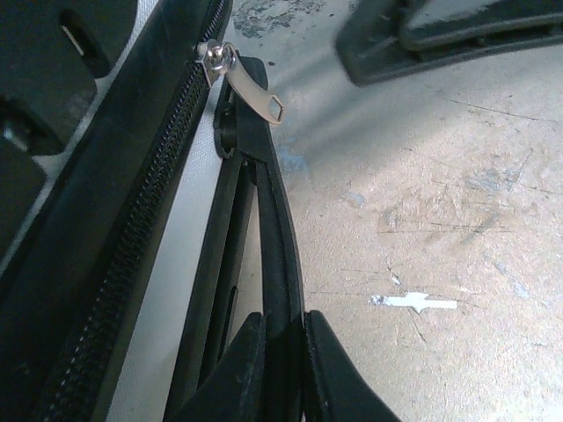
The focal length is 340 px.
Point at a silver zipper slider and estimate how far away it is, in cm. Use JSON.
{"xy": [220, 59], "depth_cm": 11.0}
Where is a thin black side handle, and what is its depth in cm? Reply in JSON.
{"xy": [282, 285], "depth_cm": 8.4}
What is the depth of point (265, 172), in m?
0.10
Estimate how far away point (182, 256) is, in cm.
10.6
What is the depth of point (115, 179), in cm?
7.5
